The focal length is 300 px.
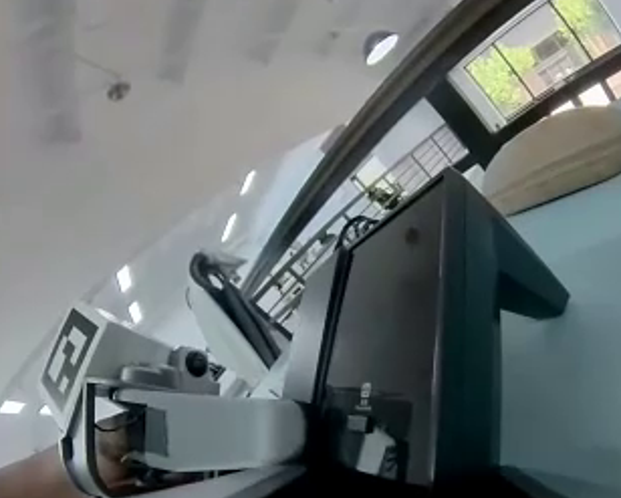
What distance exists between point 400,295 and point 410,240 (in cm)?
2.0

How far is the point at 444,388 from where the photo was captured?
6.5cm

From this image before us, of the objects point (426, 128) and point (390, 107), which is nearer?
point (390, 107)

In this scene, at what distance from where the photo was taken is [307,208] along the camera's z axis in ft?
3.097

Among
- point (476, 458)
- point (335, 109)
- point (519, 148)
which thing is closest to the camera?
point (476, 458)

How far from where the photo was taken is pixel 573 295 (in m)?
0.125

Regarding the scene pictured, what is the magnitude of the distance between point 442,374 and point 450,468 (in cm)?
2.4

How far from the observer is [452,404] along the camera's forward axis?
6.3 cm

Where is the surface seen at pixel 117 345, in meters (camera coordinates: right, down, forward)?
(-0.114, 0.050, 0.168)

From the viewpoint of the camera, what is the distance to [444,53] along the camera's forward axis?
0.498 meters

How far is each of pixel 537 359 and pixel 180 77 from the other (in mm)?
4767

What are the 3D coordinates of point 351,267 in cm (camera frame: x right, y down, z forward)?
(1.7, 0.7, 12.5)

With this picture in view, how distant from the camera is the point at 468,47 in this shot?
472 millimetres

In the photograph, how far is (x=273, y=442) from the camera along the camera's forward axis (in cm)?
10.1

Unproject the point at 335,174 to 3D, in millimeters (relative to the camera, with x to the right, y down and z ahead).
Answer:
(61, -195, 813)

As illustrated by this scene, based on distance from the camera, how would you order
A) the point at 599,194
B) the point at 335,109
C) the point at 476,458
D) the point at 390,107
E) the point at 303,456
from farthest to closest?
the point at 335,109 > the point at 390,107 > the point at 599,194 > the point at 303,456 > the point at 476,458

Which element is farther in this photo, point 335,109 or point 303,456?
point 335,109

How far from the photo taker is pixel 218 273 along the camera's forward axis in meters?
1.136

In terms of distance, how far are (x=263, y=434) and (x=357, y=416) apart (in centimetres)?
4.1

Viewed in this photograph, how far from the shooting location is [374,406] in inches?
3.28

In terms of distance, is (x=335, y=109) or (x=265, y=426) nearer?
(x=265, y=426)

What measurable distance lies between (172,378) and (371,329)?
14.2 centimetres

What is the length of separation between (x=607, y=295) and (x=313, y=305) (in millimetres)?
148
